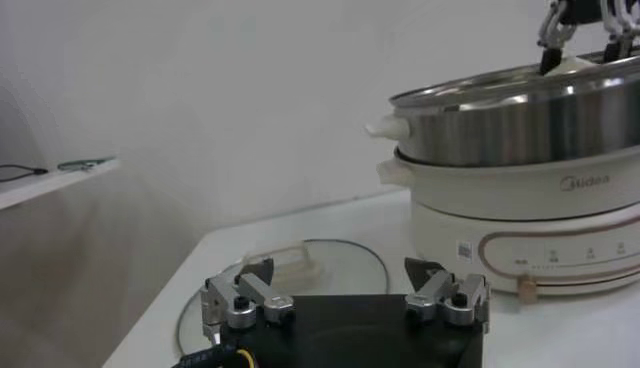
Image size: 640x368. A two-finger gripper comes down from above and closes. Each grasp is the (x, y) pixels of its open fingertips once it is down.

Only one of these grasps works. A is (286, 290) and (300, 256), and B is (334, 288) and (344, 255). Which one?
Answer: A

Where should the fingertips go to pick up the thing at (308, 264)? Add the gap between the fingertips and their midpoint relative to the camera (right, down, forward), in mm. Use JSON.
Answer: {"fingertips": [[274, 271], [334, 268]], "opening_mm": 90, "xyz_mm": [-27, 115, 456]}

